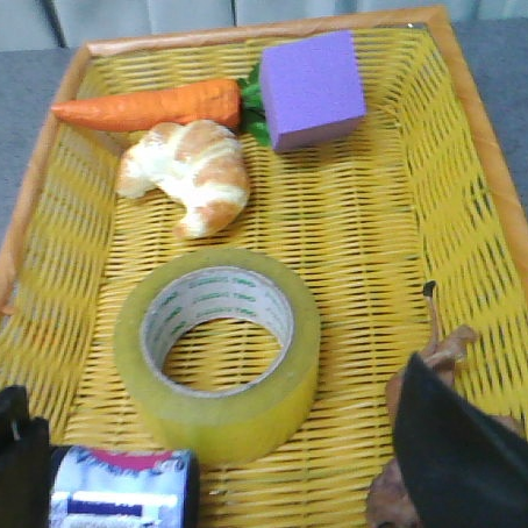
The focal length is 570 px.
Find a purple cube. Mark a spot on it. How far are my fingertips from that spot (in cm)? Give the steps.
Where the fingertips would meet: at (220, 422), depth ≈ 11.7 cm
Purple cube: at (311, 81), depth ≈ 38.6 cm
Forward = object depth - fingertip depth = 38.6 - 11.7 = 26.9 cm
Right of the fingertips ≈ 6.8 cm
Down from the fingertips ≈ -15.5 cm
Distance = sqrt(forward^2 + right^2 + down^2) = sqrt(26.9^2 + 6.8^2 + (-15.5)^2) = 31.8 cm
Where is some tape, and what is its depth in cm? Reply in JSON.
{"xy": [236, 425], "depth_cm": 27.0}
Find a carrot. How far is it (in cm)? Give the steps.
Position in the image: (211, 99)
Opposite edges: (51, 109), (241, 102)
Span in the image = sqrt((241 - 51)^2 + (109 - 102)^2) = 190 px
True span ≈ 13.9 cm
Depth = focal length * true span / span in the image = 570 * 13.9 / 190 = 41.7 cm
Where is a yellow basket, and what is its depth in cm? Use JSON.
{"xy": [384, 209], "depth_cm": 39.9}
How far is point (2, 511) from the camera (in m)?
0.095
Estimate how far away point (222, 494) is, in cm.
29.5
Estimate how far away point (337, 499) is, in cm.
28.6
